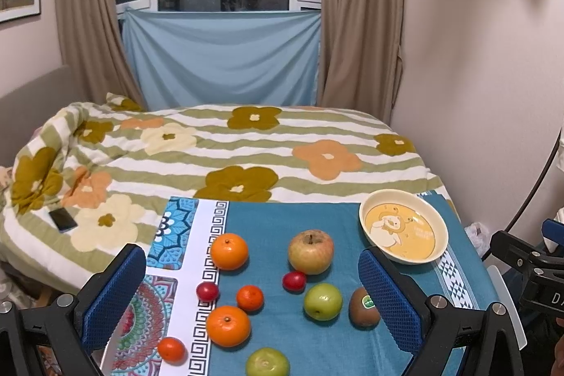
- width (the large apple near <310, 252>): 69 millimeters
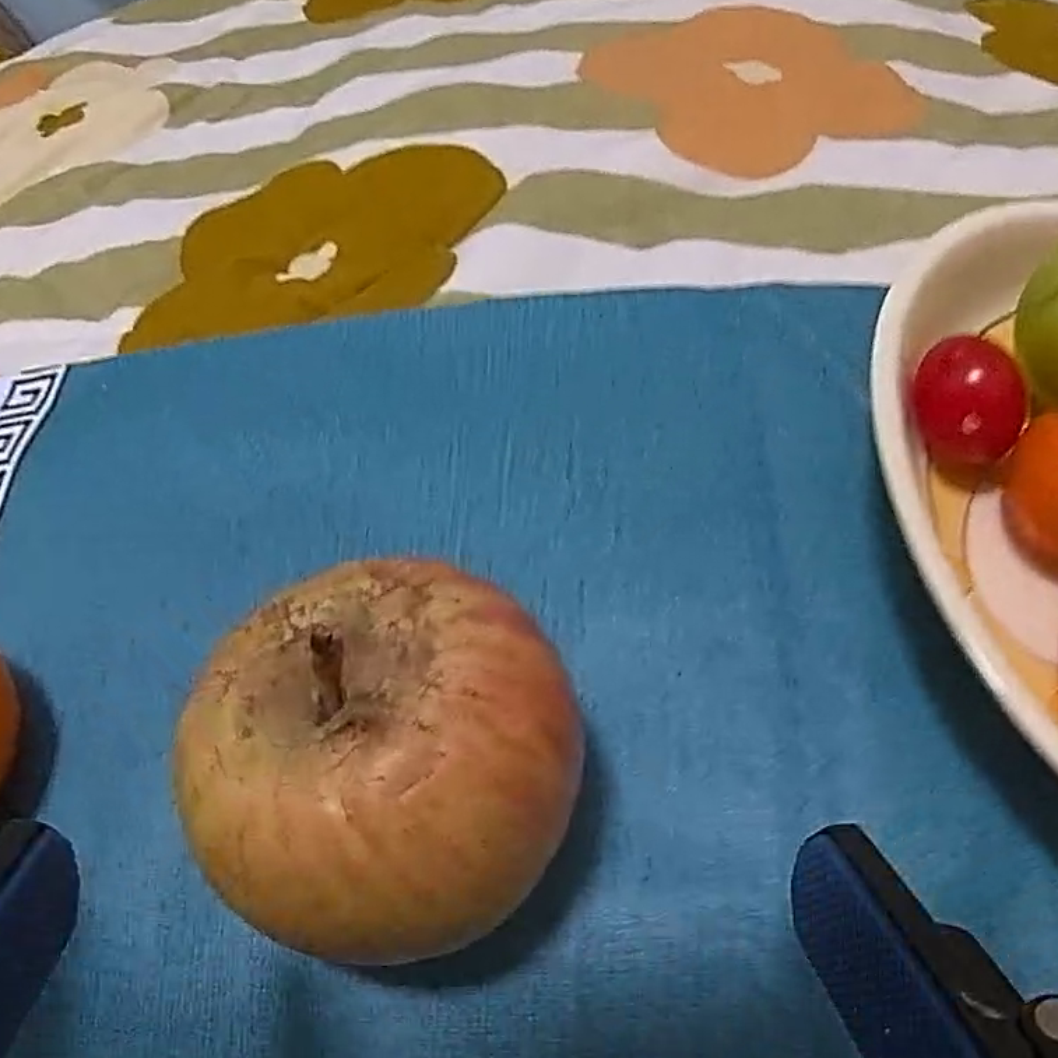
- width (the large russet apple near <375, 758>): 68 millimeters
